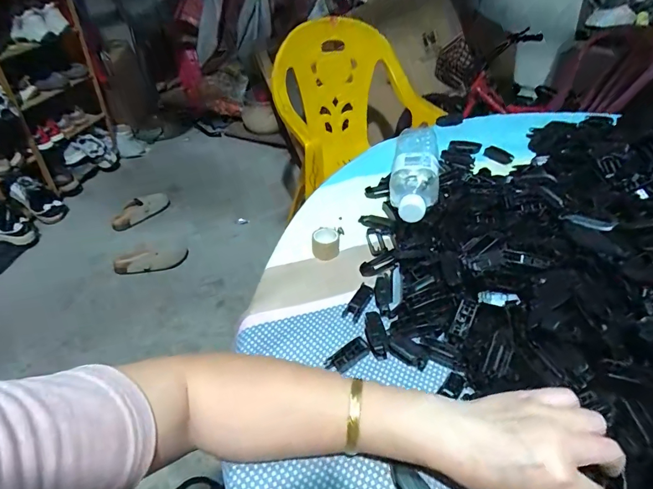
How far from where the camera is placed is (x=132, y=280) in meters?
1.613

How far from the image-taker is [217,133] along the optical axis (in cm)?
273.0

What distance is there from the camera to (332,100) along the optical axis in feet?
5.305

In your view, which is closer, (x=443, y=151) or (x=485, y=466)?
(x=485, y=466)

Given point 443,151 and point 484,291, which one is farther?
point 443,151

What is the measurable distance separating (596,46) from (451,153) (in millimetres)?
1368

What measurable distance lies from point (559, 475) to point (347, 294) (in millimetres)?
253

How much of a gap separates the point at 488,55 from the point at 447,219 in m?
1.996

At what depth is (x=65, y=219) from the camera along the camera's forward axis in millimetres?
1929

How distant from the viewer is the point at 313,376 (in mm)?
320

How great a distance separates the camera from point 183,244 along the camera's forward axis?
5.697 feet

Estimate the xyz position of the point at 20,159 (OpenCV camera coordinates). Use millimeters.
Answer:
(-1353, -376, 1785)

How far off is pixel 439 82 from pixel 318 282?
203.5 centimetres

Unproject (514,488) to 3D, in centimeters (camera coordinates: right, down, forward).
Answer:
(12.1, 15.8, 26.1)

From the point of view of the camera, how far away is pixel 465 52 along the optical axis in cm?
207.4

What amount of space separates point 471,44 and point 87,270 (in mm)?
2118

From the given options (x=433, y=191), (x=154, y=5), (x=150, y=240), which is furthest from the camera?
(x=154, y=5)

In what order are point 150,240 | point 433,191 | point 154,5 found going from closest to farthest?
point 433,191
point 150,240
point 154,5

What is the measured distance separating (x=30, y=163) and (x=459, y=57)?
2.144m

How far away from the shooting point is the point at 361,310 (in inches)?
17.00

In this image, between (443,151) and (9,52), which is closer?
(443,151)

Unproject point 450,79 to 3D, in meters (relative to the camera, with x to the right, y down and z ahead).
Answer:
(0.660, -0.876, 2.144)

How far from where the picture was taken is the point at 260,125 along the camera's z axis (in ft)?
8.700
